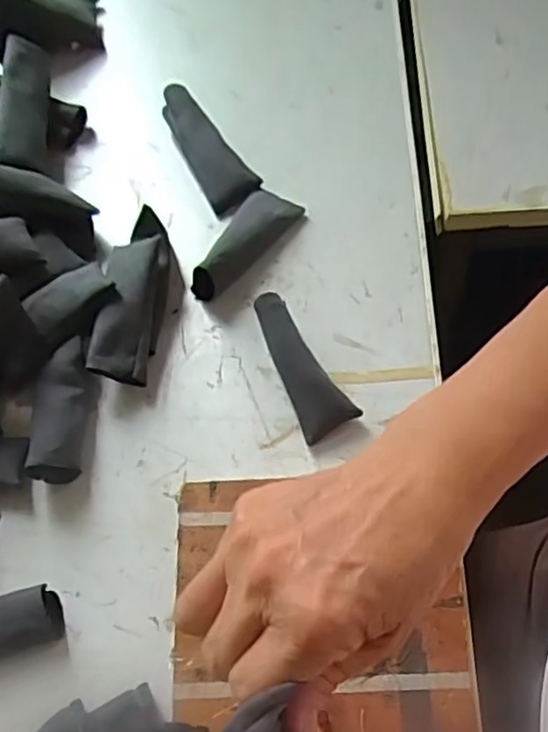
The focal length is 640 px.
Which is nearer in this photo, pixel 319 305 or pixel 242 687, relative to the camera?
pixel 242 687

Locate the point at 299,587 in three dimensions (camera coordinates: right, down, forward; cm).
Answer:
(0.8, 6.9, 18.5)

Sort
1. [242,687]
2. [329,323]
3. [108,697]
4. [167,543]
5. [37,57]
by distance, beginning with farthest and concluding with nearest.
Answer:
[37,57] > [329,323] > [167,543] > [108,697] > [242,687]

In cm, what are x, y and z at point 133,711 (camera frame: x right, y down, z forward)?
(-8.3, 20.4, 34.3)

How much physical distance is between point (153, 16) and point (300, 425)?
43.6cm

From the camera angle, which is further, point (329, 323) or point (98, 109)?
point (98, 109)

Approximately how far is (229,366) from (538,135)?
1.048ft

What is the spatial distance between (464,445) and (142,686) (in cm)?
25.9

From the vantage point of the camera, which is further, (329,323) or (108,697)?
(329,323)

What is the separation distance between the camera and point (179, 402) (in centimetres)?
47.1

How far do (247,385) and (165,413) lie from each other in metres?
0.061

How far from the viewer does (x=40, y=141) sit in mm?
591

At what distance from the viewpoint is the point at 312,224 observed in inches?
21.49

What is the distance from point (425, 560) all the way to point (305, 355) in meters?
0.263

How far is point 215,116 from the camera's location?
597 mm

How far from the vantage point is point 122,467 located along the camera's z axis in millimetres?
450

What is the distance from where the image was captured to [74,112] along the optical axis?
2.032 feet

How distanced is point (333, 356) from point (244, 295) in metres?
0.088

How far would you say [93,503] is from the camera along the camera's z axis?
1.433 feet

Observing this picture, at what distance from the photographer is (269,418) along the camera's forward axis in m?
0.458

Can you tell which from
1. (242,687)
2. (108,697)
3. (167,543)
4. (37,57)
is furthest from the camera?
(37,57)

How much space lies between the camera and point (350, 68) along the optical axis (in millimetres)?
636

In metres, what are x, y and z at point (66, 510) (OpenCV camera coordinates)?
(-0.140, 0.104, 0.437)
